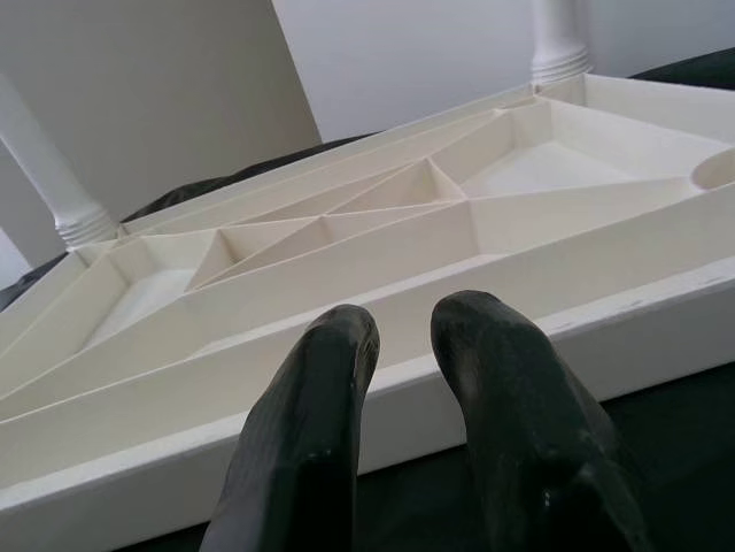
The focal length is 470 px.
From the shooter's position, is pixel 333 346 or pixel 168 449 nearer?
pixel 333 346

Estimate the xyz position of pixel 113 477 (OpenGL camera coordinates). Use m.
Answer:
(-0.070, -0.058, -0.129)

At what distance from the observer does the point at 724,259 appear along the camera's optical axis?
129 mm

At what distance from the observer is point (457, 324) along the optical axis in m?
0.087

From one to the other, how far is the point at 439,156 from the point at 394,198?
45 millimetres

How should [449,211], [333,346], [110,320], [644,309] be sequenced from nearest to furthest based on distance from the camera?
[333,346] < [644,309] < [449,211] < [110,320]

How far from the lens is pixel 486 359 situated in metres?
0.072

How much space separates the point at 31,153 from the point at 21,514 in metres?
0.363

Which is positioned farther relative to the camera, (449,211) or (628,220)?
(449,211)

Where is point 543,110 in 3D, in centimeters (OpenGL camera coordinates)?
(11.8, 10.6, -30.9)

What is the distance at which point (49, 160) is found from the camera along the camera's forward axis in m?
0.403

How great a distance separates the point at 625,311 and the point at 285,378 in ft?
0.310

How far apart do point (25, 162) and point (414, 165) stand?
0.337m

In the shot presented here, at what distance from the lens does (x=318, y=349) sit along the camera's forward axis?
7.5cm

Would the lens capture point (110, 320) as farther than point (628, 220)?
Yes

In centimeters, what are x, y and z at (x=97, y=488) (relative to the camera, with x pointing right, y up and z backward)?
(-7.7, -6.2, -13.3)

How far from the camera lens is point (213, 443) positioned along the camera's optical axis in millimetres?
131

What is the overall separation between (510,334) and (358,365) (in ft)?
0.082

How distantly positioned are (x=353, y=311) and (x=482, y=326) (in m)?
0.027

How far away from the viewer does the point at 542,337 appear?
74 millimetres

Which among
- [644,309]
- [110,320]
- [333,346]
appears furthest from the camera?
[110,320]

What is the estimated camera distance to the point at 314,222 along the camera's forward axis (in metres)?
0.240

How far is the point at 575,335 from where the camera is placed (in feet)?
0.410
